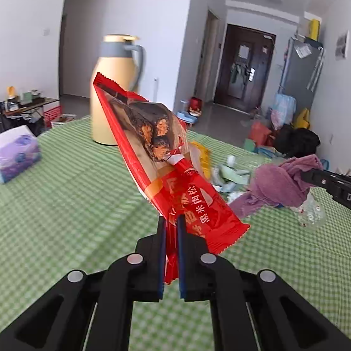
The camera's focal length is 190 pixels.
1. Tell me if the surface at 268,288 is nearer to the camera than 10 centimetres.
yes
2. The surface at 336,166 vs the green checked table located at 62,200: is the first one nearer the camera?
no
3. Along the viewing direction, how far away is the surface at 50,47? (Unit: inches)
69.2 inches
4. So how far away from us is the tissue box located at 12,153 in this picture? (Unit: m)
0.320 metres
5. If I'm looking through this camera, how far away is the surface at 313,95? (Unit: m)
2.232 metres
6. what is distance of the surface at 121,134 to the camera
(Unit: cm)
11.3 centimetres
